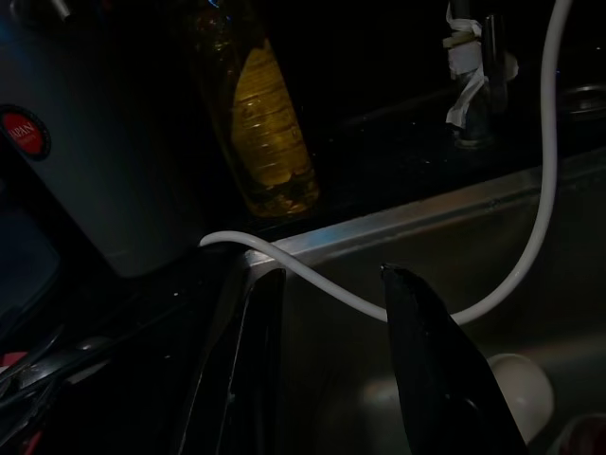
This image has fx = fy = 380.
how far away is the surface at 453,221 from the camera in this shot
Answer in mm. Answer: 344
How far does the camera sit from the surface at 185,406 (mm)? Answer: 228
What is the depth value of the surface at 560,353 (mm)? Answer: 376
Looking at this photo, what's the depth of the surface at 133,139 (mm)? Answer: 328
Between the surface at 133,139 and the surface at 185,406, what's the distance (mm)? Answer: 220
